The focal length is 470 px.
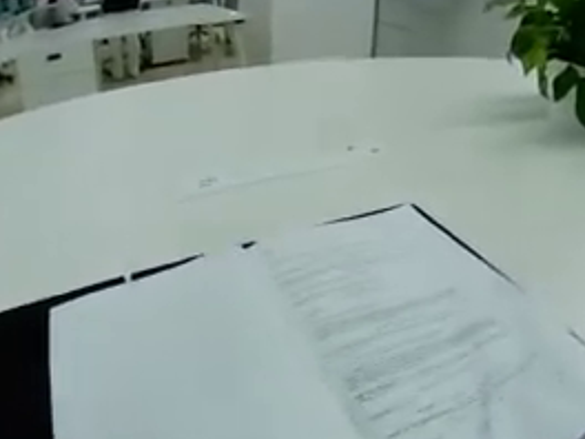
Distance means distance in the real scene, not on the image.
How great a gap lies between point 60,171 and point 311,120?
1.300 ft

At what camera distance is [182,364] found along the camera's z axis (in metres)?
0.306

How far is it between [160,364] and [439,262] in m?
0.247

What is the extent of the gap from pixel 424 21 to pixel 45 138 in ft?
9.985

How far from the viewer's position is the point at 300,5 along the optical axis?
2.658 meters

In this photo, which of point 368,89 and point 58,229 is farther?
point 368,89

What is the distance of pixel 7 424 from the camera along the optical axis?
0.855 feet

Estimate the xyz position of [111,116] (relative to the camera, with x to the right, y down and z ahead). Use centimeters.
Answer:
(-34.1, -19.6, 81.8)

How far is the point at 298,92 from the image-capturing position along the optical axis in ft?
2.939

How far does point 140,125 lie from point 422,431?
679 mm

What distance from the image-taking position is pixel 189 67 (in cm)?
438.1

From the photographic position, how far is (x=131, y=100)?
89.6 centimetres

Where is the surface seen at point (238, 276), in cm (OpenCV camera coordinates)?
(-4.5, 4.6, 38.5)

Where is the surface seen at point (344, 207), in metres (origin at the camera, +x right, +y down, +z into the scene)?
(0.055, -0.013, 0.496)

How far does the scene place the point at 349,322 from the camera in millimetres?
332

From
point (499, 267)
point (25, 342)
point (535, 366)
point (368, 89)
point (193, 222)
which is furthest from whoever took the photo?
point (368, 89)

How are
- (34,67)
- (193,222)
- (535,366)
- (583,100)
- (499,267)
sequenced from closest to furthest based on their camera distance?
(535,366) → (499,267) → (193,222) → (583,100) → (34,67)

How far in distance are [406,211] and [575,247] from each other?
0.186 m

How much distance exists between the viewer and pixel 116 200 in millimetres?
527

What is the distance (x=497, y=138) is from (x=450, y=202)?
0.866ft

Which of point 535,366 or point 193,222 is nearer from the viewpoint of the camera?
point 535,366

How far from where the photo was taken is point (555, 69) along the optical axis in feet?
2.330

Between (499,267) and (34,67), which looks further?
(34,67)
